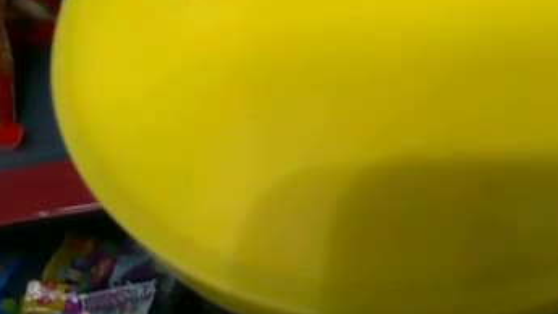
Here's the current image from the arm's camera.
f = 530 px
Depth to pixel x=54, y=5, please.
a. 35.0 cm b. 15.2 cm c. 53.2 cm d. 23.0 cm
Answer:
c
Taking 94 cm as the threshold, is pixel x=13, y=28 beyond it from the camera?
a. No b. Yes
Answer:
a
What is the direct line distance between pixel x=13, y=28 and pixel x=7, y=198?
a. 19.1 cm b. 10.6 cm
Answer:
a
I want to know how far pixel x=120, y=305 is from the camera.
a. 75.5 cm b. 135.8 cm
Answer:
a
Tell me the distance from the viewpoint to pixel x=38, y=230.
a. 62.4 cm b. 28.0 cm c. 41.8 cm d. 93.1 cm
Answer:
d
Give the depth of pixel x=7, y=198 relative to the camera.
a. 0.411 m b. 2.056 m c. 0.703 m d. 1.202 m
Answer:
a
